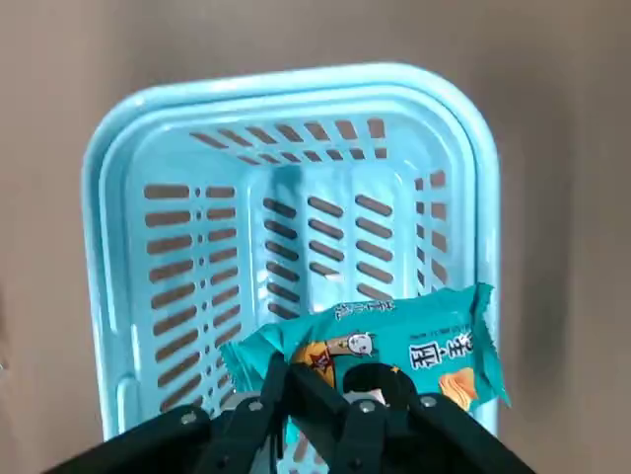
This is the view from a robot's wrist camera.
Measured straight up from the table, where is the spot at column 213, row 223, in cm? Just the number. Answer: 6.2
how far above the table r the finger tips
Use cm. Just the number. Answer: 23.2
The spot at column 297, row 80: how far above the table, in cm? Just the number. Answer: 17.7
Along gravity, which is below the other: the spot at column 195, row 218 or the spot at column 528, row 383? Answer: spot at column 528, row 383
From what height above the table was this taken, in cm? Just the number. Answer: 37.6
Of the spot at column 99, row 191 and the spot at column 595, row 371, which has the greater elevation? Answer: spot at column 99, row 191
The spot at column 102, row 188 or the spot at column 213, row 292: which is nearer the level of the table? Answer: spot at column 213, row 292
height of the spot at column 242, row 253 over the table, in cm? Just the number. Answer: 1.6
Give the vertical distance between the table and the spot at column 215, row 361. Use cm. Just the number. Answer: 7.2
